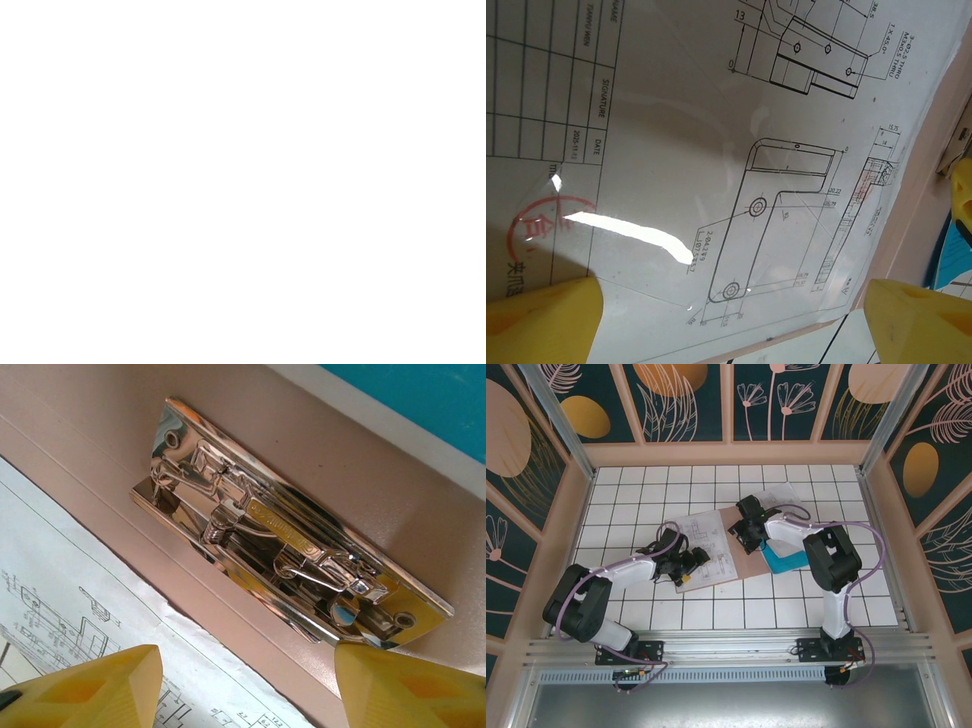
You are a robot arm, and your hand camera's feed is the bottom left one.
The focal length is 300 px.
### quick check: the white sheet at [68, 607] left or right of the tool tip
Left, I think.

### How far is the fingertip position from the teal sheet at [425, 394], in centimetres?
Around 8.1 cm to the teal sheet at [425, 394].

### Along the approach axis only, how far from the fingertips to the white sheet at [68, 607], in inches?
3.1 in from the fingertips.

